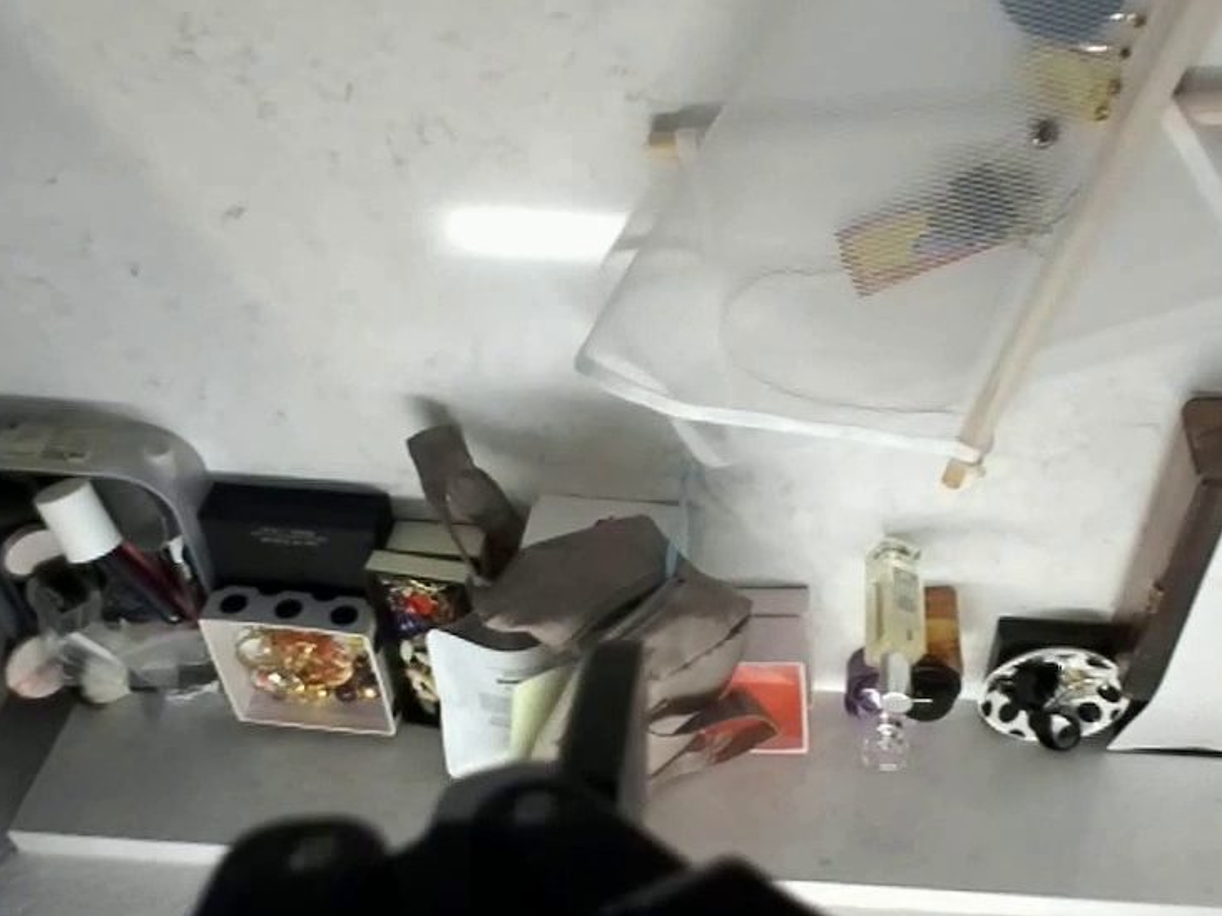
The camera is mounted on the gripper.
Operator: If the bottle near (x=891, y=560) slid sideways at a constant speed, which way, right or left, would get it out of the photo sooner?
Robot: right
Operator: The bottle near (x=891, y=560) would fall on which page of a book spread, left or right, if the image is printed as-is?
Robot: right
